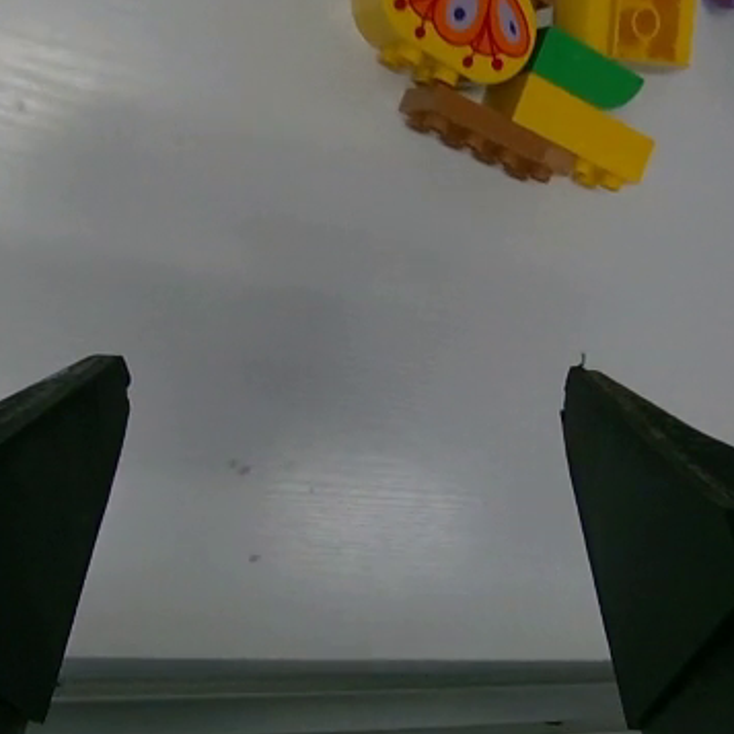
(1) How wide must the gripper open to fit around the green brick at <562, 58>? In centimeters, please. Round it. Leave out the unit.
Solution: 2
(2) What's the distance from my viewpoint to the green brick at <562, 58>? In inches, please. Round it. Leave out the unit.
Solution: 12
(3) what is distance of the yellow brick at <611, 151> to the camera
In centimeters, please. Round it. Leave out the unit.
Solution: 31
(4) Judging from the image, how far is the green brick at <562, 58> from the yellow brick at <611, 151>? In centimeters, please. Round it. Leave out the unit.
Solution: 4
